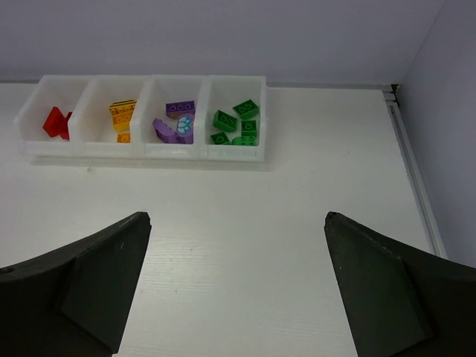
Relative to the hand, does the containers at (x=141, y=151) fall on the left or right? Left
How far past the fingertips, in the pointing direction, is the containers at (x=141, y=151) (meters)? 0.314m
